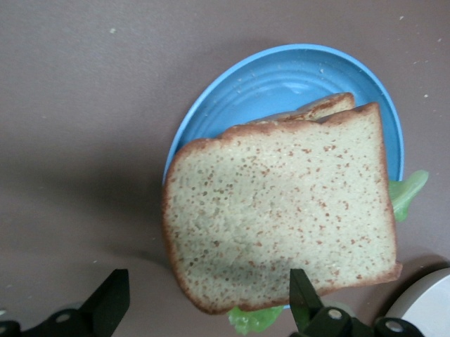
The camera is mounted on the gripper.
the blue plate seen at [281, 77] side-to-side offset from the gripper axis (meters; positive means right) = 0.049
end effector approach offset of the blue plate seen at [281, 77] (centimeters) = 3.9
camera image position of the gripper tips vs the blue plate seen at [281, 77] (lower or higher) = lower
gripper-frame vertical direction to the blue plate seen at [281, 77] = up
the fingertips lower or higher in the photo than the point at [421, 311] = higher
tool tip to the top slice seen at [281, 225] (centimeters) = 5.2
